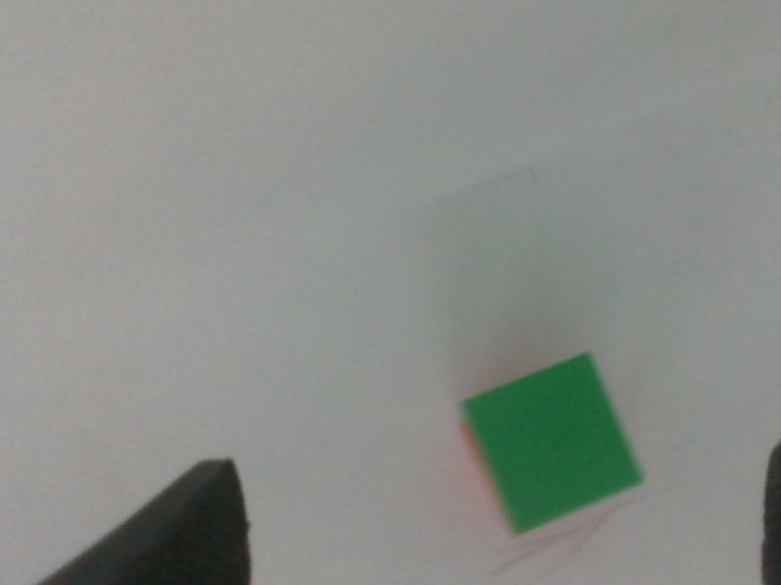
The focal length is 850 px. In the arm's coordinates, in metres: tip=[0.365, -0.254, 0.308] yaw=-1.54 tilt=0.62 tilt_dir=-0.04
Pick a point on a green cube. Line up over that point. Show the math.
Green cube: pixel (553, 438)
Spot straight below the gripper: (480, 506)
Gap right in the picture ≈ 0.023 m
Gap up in the picture ≈ 0.020 m
Picture right, in the arm's axes = (cos(yaw), sin(yaw)) = (cos(-1.54), sin(-1.54)) = (0.031, -1.000)
Picture up, in the arm's axes = (-sin(yaw), cos(yaw)) = (1.000, 0.031)
Move = gap right * picture right + gap up * picture up = 0.023 * (0.031, -1.000) + 0.020 * (1.000, 0.031) = (0.021, -0.022) m
New position = tip + move = (0.365, -0.254) + (0.021, -0.022) = (0.386, -0.276) m
Distance to move = sqrt(0.021^2 + (-0.022)^2) = 0.030 m
Lined up already (within 0.02 m)? 0.030 >= 0.02, so no
